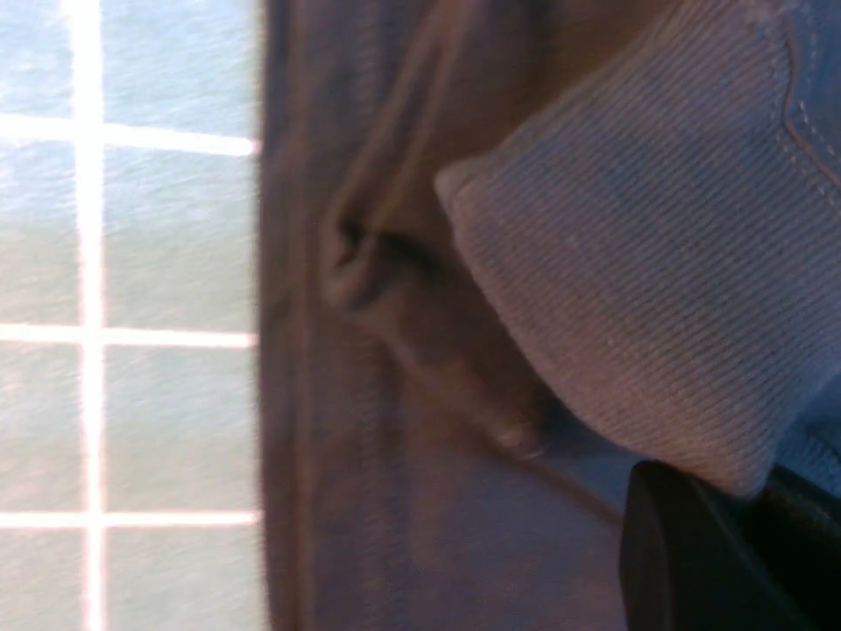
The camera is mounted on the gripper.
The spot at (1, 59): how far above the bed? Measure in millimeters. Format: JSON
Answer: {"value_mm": 0}
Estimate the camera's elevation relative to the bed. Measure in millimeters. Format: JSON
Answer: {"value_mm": 161}
